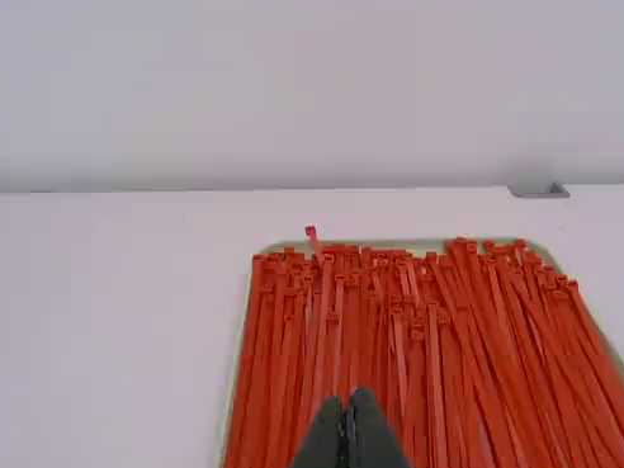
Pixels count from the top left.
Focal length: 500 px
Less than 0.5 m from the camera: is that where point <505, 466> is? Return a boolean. true
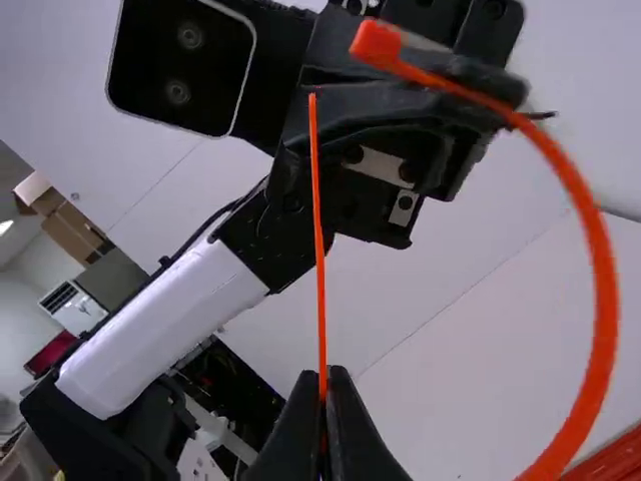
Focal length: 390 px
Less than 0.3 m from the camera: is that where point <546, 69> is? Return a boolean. false
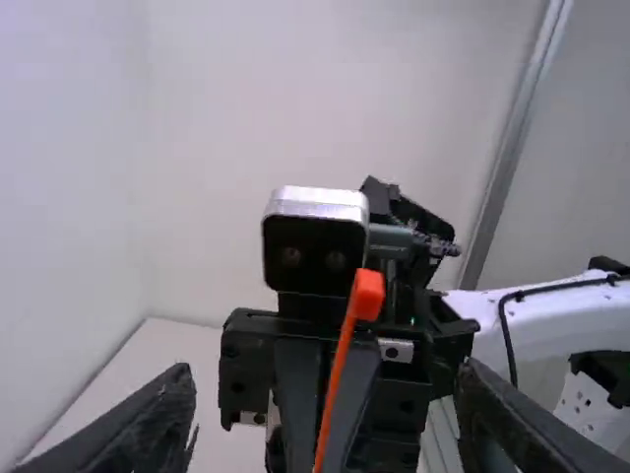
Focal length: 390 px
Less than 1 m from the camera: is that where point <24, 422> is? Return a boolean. true
